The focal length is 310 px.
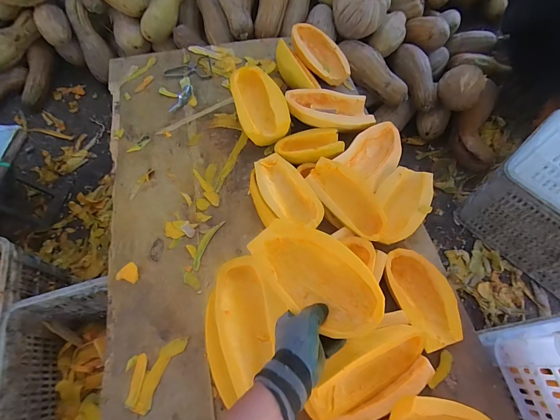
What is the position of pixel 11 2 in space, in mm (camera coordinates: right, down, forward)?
(-919, -709, 1043)

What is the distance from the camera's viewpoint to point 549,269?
0.913m

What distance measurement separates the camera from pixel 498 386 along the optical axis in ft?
1.800

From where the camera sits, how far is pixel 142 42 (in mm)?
1142

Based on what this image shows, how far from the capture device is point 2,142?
2.783 feet

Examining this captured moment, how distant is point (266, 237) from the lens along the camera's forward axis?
1.563 feet

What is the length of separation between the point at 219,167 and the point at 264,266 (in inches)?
14.69

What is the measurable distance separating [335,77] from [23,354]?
103.6 centimetres

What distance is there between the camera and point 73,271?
95.0 cm

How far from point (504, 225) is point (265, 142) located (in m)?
0.782

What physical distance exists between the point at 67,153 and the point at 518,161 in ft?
4.723

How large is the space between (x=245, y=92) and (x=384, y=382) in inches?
28.09

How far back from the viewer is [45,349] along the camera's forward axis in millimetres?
753

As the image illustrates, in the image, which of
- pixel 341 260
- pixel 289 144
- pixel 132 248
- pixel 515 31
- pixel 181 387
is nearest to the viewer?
pixel 341 260

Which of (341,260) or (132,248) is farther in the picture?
(132,248)

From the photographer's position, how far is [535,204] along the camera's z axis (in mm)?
809

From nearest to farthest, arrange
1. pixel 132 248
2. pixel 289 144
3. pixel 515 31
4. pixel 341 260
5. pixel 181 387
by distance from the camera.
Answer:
pixel 341 260 < pixel 181 387 < pixel 132 248 < pixel 289 144 < pixel 515 31

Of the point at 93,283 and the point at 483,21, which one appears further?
the point at 483,21

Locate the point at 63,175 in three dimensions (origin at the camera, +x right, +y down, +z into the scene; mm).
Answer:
(-763, -121, 1074)

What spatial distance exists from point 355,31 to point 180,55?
595 millimetres

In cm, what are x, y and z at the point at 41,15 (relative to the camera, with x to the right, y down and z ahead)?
(-86.8, -70.8, 111.1)

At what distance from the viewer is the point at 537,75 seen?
3.445 ft
